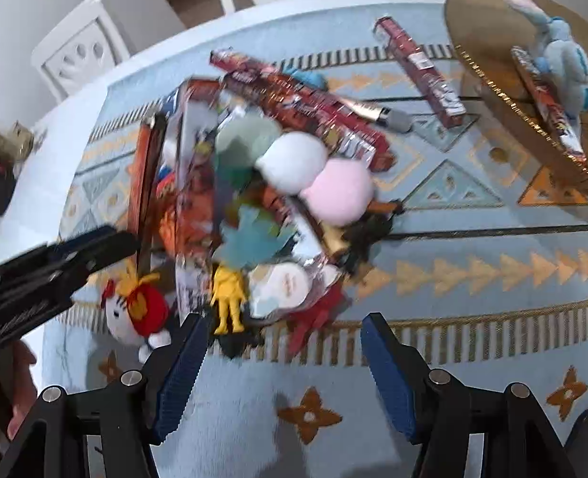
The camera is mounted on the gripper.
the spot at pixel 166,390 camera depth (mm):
69
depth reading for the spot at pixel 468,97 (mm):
221
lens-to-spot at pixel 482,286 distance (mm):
175
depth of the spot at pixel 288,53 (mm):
303
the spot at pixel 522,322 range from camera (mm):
157
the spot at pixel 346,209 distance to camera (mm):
180
